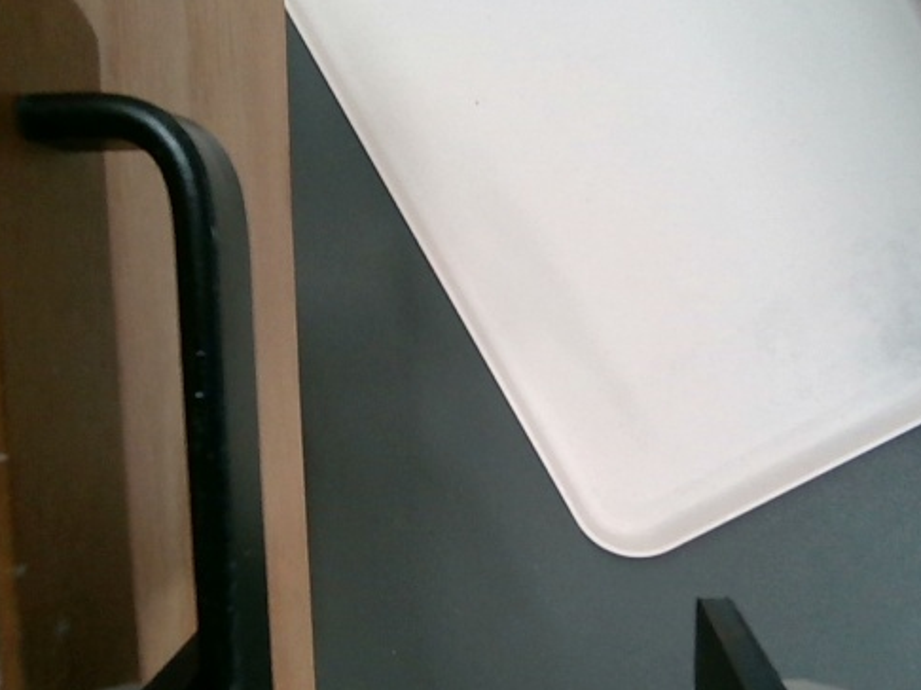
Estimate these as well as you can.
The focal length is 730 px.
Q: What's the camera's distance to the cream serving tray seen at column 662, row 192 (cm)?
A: 36.0 centimeters.
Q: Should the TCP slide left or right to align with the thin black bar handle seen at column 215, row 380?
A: Left.
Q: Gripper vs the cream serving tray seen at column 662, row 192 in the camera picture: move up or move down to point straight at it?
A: Up.
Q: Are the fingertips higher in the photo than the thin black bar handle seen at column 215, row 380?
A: No.
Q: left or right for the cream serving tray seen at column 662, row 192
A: Right.
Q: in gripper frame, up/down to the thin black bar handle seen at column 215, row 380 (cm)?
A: Up 5.5 centimeters.
